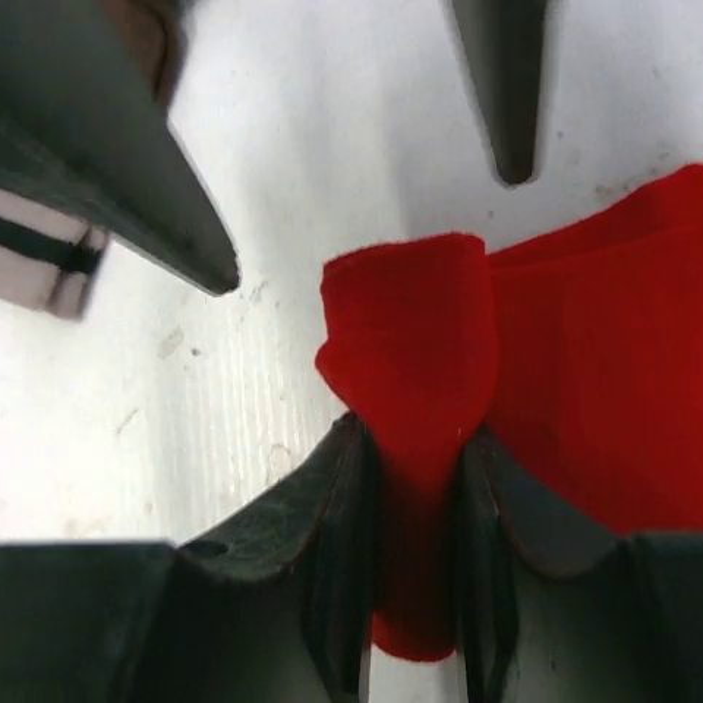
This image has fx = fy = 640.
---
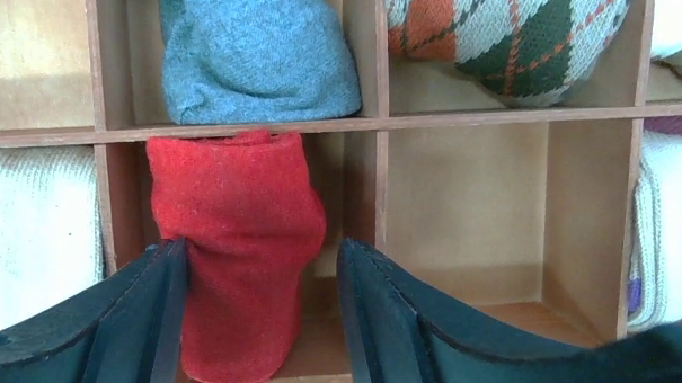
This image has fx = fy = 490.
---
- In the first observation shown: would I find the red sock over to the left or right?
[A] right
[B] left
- [A] right
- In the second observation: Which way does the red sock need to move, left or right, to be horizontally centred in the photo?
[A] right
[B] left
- [A] right
